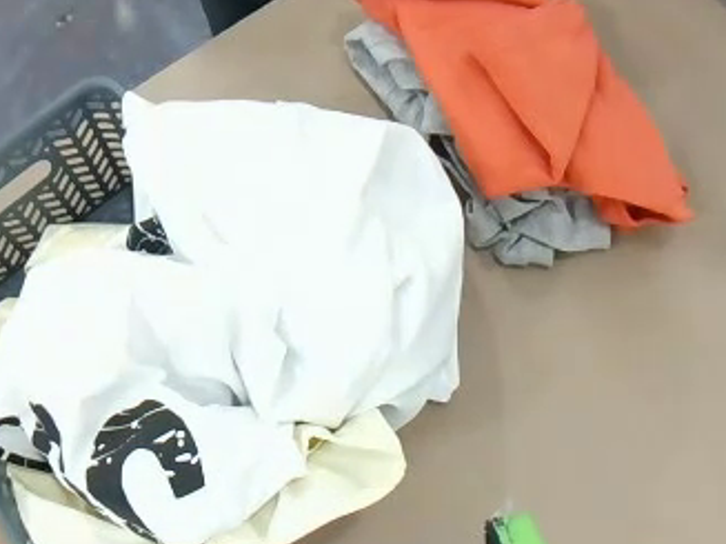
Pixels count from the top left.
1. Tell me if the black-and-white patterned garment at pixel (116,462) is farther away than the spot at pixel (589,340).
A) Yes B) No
B)
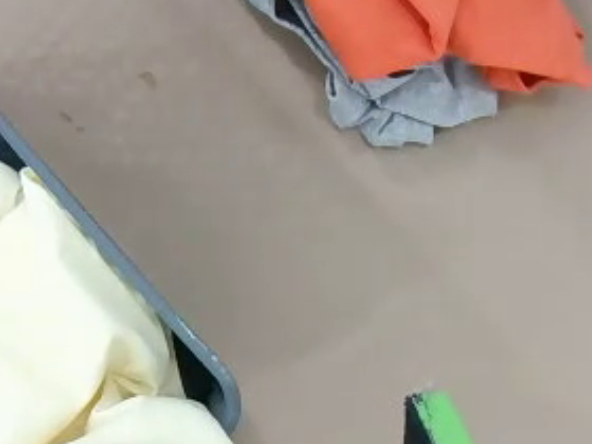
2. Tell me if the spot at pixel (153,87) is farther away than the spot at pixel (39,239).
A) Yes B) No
A)
